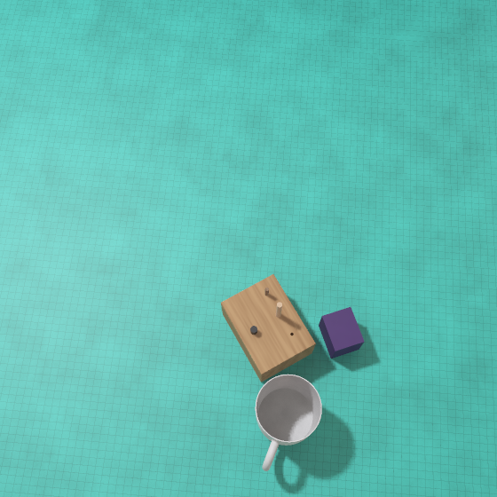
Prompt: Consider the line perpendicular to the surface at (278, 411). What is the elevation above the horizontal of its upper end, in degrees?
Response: 90 degrees.

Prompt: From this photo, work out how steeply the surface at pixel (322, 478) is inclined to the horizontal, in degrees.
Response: 0 degrees.

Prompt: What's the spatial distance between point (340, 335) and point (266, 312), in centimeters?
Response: 10 cm.

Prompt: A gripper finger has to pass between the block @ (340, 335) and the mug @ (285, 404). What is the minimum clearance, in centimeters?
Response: 6 cm.

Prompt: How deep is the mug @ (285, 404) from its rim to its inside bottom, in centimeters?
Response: 9 cm.

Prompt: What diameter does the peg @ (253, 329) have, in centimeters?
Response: 1 cm.

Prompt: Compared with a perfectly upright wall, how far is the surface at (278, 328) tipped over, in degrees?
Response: 90 degrees.

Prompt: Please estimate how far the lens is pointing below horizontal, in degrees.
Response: 70 degrees.

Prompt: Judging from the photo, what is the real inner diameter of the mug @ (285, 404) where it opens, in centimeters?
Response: 8 cm.

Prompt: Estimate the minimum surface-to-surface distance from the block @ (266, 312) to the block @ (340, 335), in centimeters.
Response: 2 cm.

